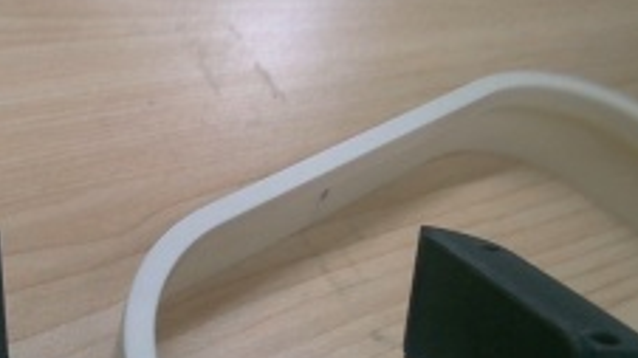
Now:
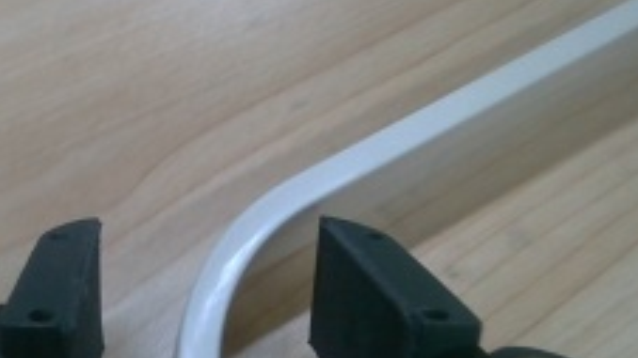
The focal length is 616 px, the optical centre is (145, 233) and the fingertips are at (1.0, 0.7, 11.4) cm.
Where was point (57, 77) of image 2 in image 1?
[92, 132]
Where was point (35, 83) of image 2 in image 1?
[73, 132]
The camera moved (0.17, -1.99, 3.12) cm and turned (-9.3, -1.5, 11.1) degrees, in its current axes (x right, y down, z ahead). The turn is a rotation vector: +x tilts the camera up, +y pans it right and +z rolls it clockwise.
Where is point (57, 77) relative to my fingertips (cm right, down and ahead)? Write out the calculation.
Match in image 1: (92, 132)
Lens distortion: small
Corrected for the turn = (92, 132) rotated by (9.3, 1.5, -11.1) degrees = (77, 38)
Disparity in y = 38 − 77 = -39 px
Pixels from centre = 38 − 233 = -195 px
Depth = (focal length × move down − pixels from centre × move ahead) / disparity = (616 × (-1.99) − (-195) × 3.12) / (-39) = (-1225.84 − (-608.4)) / (-39) = -617.44 / (-39) = 15.8 cm
Right of the camera = (x − centre x) × depth / focal length = (57 − 145) × 15.8 / 616 = -2.3 cm
Down from the camera = (y − centre y) × depth / focal length = (77 − 233) × 15.8 / 616 = -4.0 cm
From the fingertips = (right, down, depth) − fingertips = (-2.3, -4.0, 15.8) − (1.0, 0.7, 11.4) = (-3.3, -4.7, 4.4) cm
If I closed now, would that point be between the fingertips? no
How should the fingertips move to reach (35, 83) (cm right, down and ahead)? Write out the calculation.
Match in image 1: (73, 132)
Lens distortion: small
Corrected for the turn = (73, 132) rotated by (9.3, 1.5, -11.1) degrees = (58, 42)
Disparity in y = 42 − 83 = -41 px
Pixels from centre = 42 − 233 = -191 px
Depth = (focal length × move down − pixels from centre × move ahead) / disparity = (616 × (-1.99) − (-191) × 3.12) / (-41) = (-1225.84 − (-595.92)) / (-41) = -629.92 / (-41) = 15.4 cm
Right of the camera = (x − centre x) × depth / focal length = (35 − 145) × 15.4 / 616 = -2.8 cm
Down from the camera = (y − centre y) × depth / focal length = (83 − 233) × 15.4 / 616 = -3.8 cm
From the fingertips = (right, down, depth) − fingertips = (-2.8, -3.8, 15.4) − (1.0, 0.7, 11.4) = (-3.8, -4.5, 4.0) cm
If I closed now, would that point be between the fingertips? no
